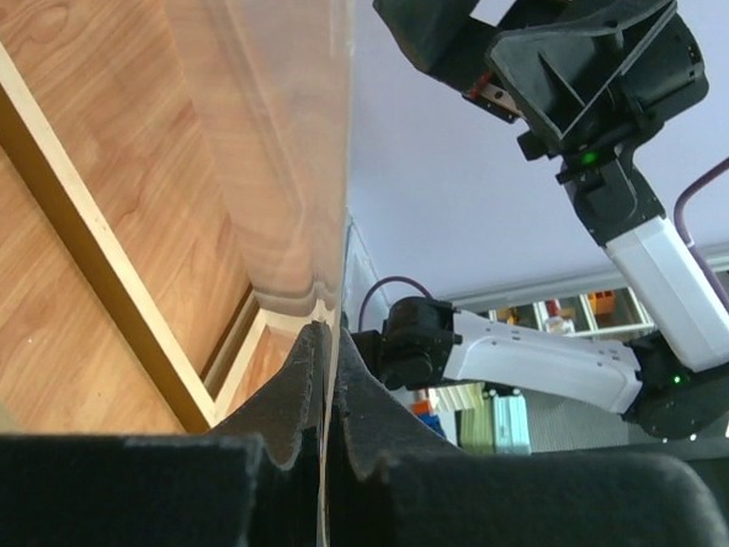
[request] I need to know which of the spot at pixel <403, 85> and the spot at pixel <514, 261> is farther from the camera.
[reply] the spot at pixel <514, 261>
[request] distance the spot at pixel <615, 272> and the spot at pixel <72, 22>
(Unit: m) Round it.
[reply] approx. 0.85 m
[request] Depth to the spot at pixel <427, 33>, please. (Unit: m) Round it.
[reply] approx. 0.37 m
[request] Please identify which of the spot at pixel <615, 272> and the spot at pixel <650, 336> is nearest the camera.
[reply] the spot at pixel <650, 336>
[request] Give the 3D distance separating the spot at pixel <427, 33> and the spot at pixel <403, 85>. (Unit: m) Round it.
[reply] approx. 0.35 m
